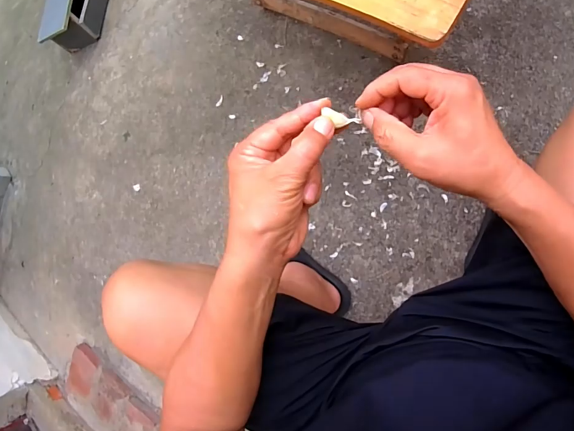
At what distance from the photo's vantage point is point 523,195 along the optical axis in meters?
0.248

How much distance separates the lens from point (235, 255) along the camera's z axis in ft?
1.027

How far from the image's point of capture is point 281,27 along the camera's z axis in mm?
838

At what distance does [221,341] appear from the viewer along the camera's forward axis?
0.331 meters

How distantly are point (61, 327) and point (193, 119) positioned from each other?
0.820m

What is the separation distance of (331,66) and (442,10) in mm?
576

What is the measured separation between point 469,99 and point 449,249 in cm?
55.9

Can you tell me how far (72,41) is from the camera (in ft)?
3.244

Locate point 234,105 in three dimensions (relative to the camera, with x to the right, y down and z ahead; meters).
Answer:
(-0.133, -0.260, 0.882)

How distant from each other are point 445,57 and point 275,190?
63.8 centimetres

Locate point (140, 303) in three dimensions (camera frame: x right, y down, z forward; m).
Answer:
(-0.166, 0.095, 0.392)

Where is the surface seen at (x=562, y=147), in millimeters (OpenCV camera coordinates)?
(280, -73, 313)

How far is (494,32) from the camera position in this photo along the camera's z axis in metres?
0.674

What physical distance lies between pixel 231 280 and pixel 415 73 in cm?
22.1

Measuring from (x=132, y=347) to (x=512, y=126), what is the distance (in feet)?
2.568

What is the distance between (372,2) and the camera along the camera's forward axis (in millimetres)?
269

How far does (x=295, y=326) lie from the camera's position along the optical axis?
1.508ft

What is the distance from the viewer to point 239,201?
30.7 cm
